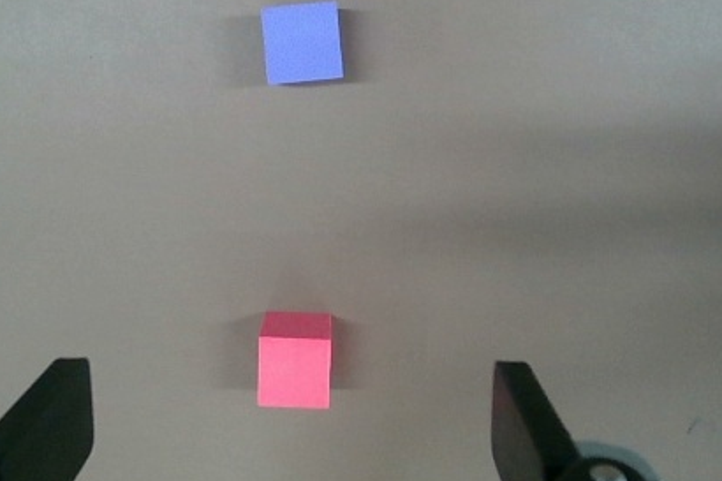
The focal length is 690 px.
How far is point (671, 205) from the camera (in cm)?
61.7
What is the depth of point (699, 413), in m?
0.641
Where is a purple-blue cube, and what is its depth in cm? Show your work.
Pixel: (300, 30)
Opposite edges: (298, 4), (305, 81)
Size in pixels = √((305 - 298)² + (81 - 4)²) = 77 px
Real size ≈ 6.1 cm
Depth = focal length · real size / size in pixels = 690 · 6.1 / 77 = 54.7 cm
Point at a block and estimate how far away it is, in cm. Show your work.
Pixel: (296, 339)
Opposite edges: (293, 408), (296, 313)
Size in pixels = √((296 - 293)² + (408 - 313)²) = 95 px
Real size ≈ 8.0 cm
Depth = focal length · real size / size in pixels = 690 · 8.0 / 95 = 58.1 cm
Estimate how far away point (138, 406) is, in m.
0.635
